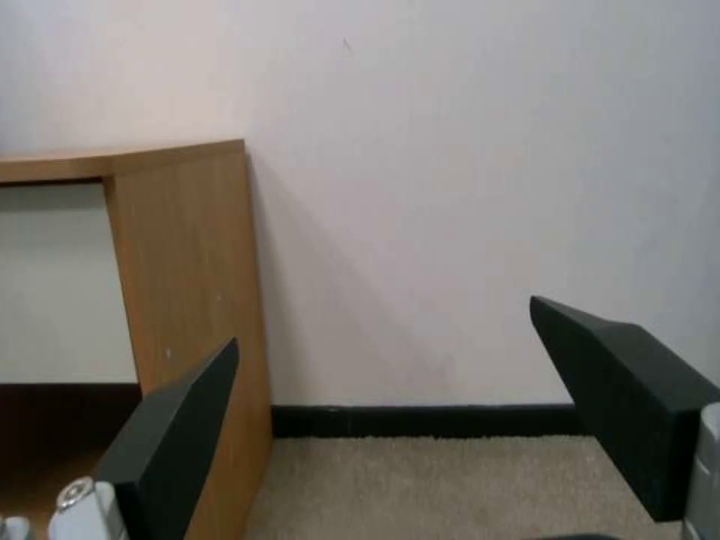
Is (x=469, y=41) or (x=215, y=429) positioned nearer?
(x=215, y=429)

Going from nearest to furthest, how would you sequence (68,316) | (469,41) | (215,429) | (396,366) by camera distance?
(215,429)
(68,316)
(469,41)
(396,366)

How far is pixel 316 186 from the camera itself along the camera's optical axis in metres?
0.611

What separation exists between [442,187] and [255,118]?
0.320 metres

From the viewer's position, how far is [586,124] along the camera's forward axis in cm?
56.5

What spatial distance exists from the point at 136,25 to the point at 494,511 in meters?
0.817

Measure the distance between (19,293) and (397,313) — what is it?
0.499 metres

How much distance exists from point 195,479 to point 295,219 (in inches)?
21.49

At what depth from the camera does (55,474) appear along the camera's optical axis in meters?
0.559

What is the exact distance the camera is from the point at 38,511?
19.84 inches

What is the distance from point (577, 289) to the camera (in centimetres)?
62.2

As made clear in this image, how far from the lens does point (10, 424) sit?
0.590 meters

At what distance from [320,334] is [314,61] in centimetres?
34.9

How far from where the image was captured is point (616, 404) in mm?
85

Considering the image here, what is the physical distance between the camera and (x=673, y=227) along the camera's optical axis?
1.938 ft

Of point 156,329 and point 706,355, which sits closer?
point 156,329

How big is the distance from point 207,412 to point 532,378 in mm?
676

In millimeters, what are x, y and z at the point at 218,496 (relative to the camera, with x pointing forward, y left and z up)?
(481, 189, -226)

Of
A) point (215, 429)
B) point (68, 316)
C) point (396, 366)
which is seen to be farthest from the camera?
point (396, 366)

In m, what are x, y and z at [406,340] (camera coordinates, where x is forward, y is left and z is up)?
(0.661, -0.085, -0.094)

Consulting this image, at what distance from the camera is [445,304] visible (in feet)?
2.106

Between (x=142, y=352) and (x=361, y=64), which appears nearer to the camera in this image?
(x=142, y=352)

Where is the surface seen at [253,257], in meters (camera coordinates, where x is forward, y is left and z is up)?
(0.628, 0.184, 0.019)
